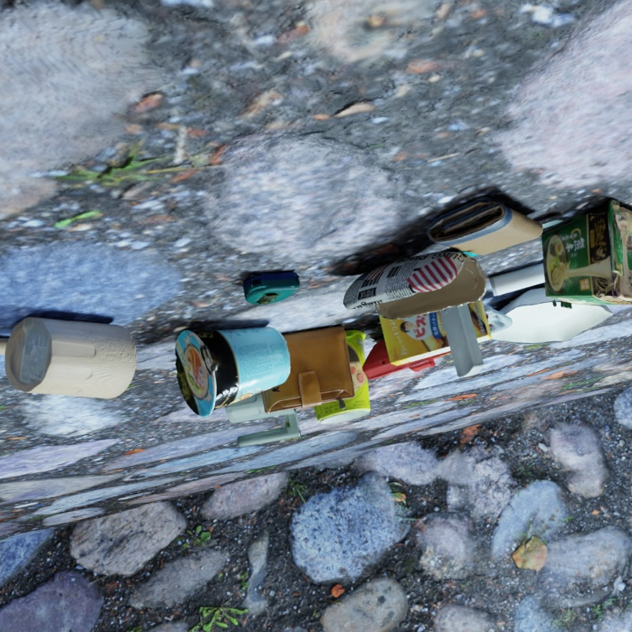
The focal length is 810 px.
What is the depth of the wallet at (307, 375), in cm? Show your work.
Edges: (261, 393), (352, 379)
Real size ≈ 12.9 cm
Size in the image = √((352 − 261)² + (393 − 379)²) = 92 px
Distance from the camera = focal length × real size ÷ size in the image = 810 × 12.9 ÷ 92 = 113.6 cm
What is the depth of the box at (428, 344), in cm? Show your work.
Edges: (373, 347), (511, 324)
Real size ≈ 20.6 cm
Size in the image = √((511 − 373)² + (347 − 324)²) = 140 px
Distance from the camera = focal length × real size ÷ size in the image = 810 × 20.6 ÷ 140 = 119.2 cm
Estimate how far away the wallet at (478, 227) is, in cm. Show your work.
Edges: (428, 233), (542, 227)
Real size ≈ 12.3 cm
Size in the image = √((542 − 428)² + (233 − 227)²) = 114 px
Distance from the camera = focal length × real size ÷ size in the image = 810 × 12.3 ÷ 114 = 87.4 cm
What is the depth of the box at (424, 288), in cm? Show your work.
Edges: (343, 303), (483, 271)
Real size ≈ 16.3 cm
Size in the image = √((483 − 343)² + (303 − 271)²) = 144 px
Distance from the camera = focal length × real size ÷ size in the image = 810 × 16.3 ÷ 144 = 91.7 cm
